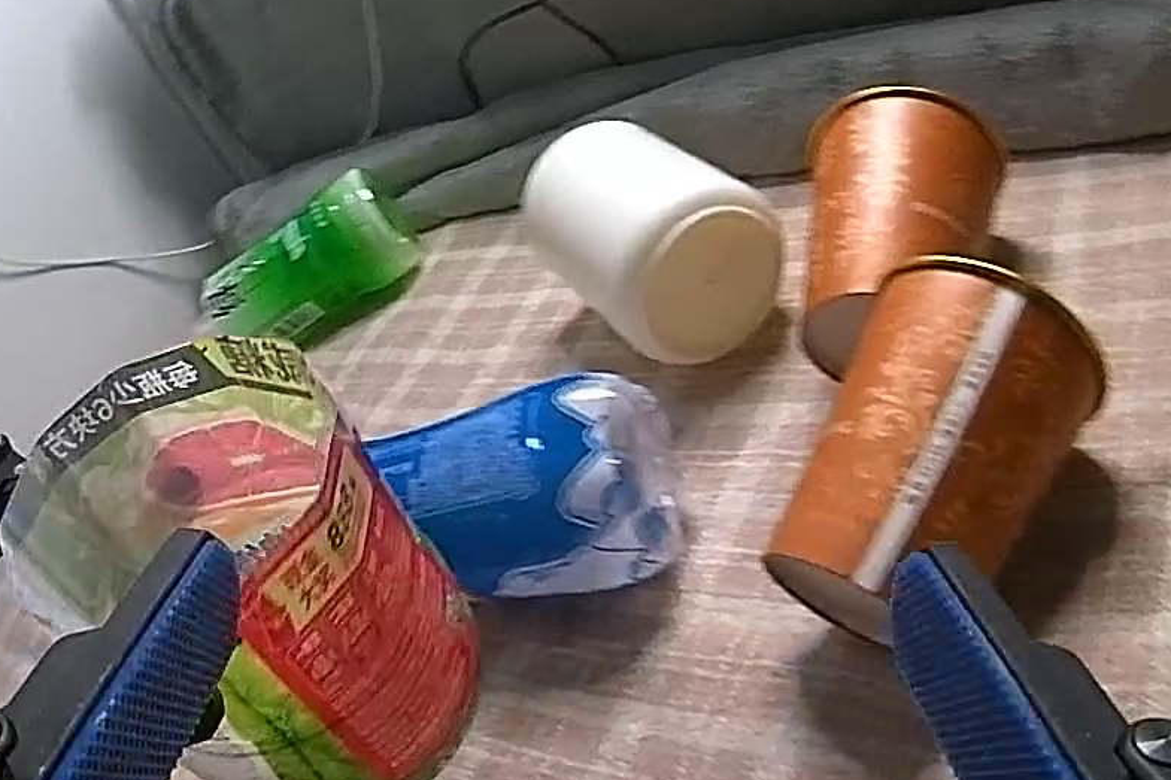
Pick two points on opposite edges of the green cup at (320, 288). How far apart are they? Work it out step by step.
Real size ≈ 6.6 cm
Opposite edges: (278, 226), (345, 325)
Size in pixels = √((345 − 278)² + (325 − 226)²) = 120 px
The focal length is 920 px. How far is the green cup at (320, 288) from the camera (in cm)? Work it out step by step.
Distance from the camera = focal length × real size ÷ size in pixels = 920 × 6.6 ÷ 120 = 50.6 cm
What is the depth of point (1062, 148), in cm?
32.8
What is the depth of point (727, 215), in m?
0.31
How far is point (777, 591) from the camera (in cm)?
24.8
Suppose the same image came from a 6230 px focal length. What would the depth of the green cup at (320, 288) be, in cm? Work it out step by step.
Distance from the camera = focal length × real size ÷ size in pixels = 6230 × 6.6 ÷ 120 = 342.6 cm
